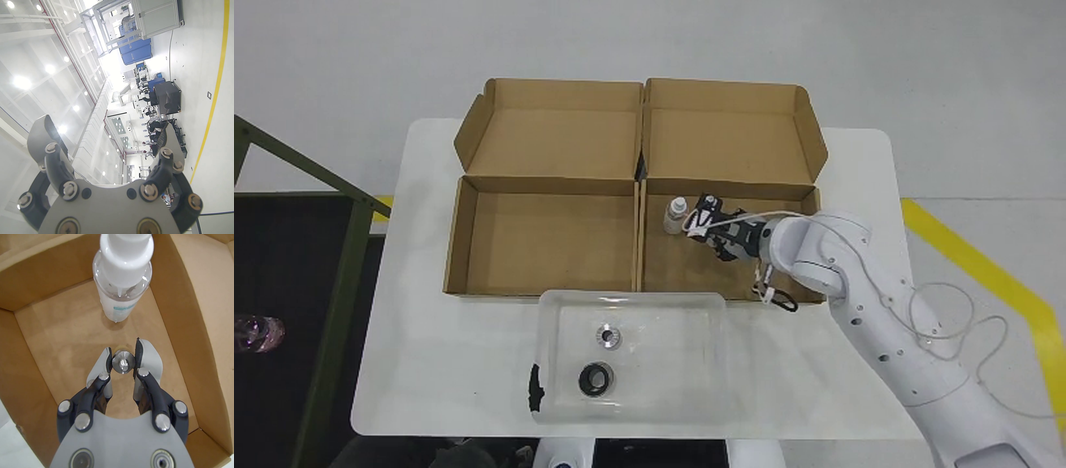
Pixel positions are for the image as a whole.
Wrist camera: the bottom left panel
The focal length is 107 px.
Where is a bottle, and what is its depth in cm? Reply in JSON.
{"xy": [122, 290], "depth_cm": 6.7}
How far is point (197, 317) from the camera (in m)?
0.111
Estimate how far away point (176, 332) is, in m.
0.153
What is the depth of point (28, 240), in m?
0.138
